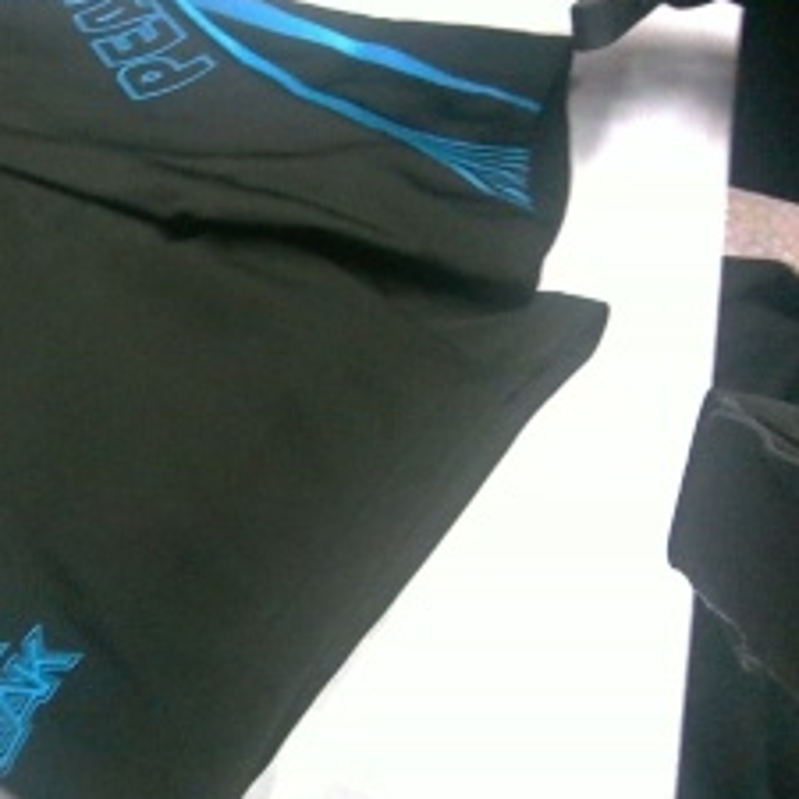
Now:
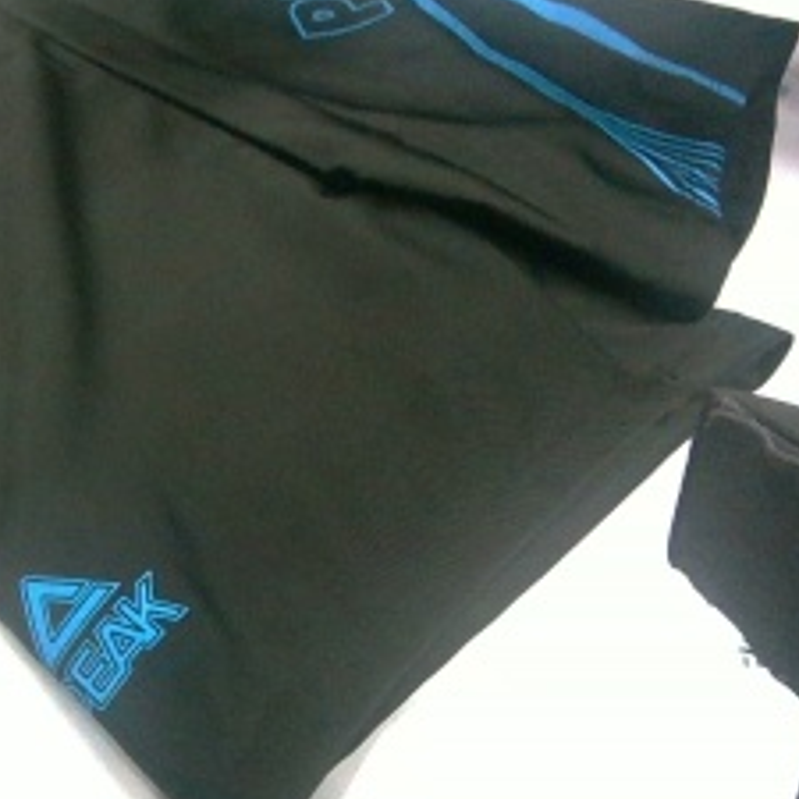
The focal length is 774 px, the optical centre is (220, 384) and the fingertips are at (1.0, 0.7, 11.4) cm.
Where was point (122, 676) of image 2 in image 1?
[21, 736]
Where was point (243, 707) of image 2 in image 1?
[150, 741]
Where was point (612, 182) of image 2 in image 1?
[433, 193]
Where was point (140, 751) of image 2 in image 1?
out of view
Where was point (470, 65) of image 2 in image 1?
[291, 105]
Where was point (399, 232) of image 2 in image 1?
[245, 264]
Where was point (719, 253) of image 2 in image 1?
[537, 243]
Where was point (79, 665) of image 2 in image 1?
out of view
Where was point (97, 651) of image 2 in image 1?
out of view
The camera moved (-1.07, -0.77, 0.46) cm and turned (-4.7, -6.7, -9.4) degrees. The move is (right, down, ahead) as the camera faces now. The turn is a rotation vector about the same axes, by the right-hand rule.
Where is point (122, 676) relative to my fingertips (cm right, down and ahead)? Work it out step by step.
Same point in image 1: (21, 736)
Lens distortion: small
Corrected for the turn = (21, 736) rotated by (4.7, 6.7, 9.4) degrees = (73, 627)
Parallax in x = 73 − 122 = -49 px
Pixels from centre = 73 − 220 = -147 px
Depth = (focal length × move right − pixels from centre × move ahead) / parallax = (774 × (-1.07) − (-147) × 0.46) / (-49) = (-828.18 − (-67.62)) / (-49) = -760.56 / (-49) = 15.5 cm
Right of the camera = (x − centre x) × depth / focal length = (122 − 220) × 15.5 / 774 = -2.0 cm
Down from the camera = (y − centre y) × depth / focal length = (676 − 384) × 15.5 / 774 = 5.8 cm
Offset = (right, down, depth) − fingertips = (-2.0, 5.8, 15.5) − (1.0, 0.7, 11.4) = (-3.0, 5.1, 4.1) cm
If I closed now, would that point be between the fingertips? no
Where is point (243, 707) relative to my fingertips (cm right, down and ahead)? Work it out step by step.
Same point in image 1: (150, 741)
Lens distortion: small
Corrected for the turn = (150, 741) rotated by (4.7, 6.7, 9.4) degrees = (191, 656)
Parallax in x = 191 − 243 = -52 px
Pixels from centre = 191 − 220 = -29 px
Depth = (focal length × move right − pixels from centre × move ahead) / parallax = (774 × (-1.07) − (-29) × 0.46) / (-52) = (-828.18 − (-13.34)) / (-52) = -814.84 / (-52) = 15.7 cm
Right of the camera = (x − centre x) × depth / focal length = (243 − 220) × 15.7 / 774 = 0.5 cm
Down from the camera = (y − centre y) × depth / focal length = (707 − 384) × 15.7 / 774 = 6.6 cm
Offset = (right, down, depth) − fingertips = (0.5, 6.6, 15.7) − (1.0, 0.7, 11.4) = (-0.5, 5.9, 4.3) cm
If I closed now, would that point be between the fingertips? no
